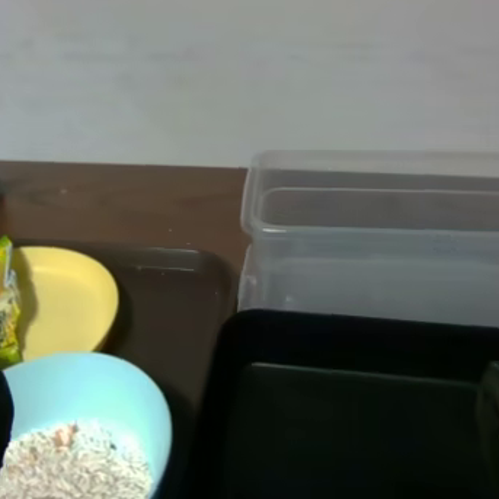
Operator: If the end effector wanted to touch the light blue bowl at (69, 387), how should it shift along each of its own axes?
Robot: Left: 9.7 cm, down: 12.4 cm, forward: 14.1 cm.
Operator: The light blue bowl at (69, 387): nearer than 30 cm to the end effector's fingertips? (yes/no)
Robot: Yes.
